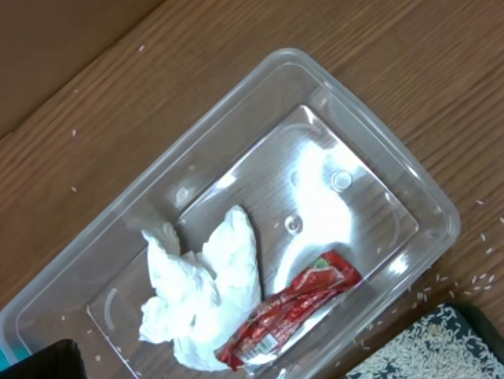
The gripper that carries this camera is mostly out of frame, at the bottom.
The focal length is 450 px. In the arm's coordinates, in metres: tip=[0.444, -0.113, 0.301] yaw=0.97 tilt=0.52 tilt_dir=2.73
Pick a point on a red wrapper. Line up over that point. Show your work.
Red wrapper: at (329, 277)
Where the gripper would land: (335, 269)
Gap right in the picture ≈ -0.005 m
Gap up in the picture ≈ -0.007 m
Picture right, in the arm's axes = (cos(yaw), sin(yaw)) = (cos(0.97), sin(0.97)) = (0.565, 0.825)
Picture up, in the arm's axes = (-sin(yaw), cos(yaw)) = (-0.825, 0.565)
Move = gap right × picture right + gap up × picture up = -0.005 × (0.565, 0.825) + (-0.007) × (-0.825, 0.565) = (0.003, -0.008) m
New position = tip + move = (0.444, -0.113) + (0.003, -0.008) = (0.447, -0.121) m
Distance to move = √(0.003² + (-0.008)²) = 0.009 m
Lined up to begin with (within 0.02 m)? 0.009 < 0.02, so yes
